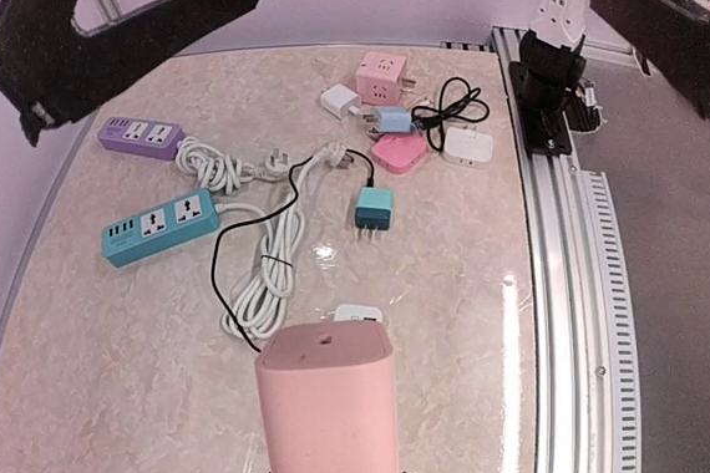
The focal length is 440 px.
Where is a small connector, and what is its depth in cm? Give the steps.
Location: (375, 202)
Edges: (374, 187), (374, 229)
Span in the image = 229 - 187 = 42 px
True span ≈ 5.1 cm
Distance from the camera = focal length · true span / span in the image = 440 · 5.1 / 42 = 53.4 cm
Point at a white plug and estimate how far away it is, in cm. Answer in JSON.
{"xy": [339, 101], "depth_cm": 59.0}
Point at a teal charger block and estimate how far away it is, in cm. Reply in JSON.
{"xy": [184, 219], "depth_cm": 52.4}
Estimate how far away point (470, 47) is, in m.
0.70
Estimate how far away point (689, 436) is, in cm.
36.3
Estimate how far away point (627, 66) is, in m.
0.61
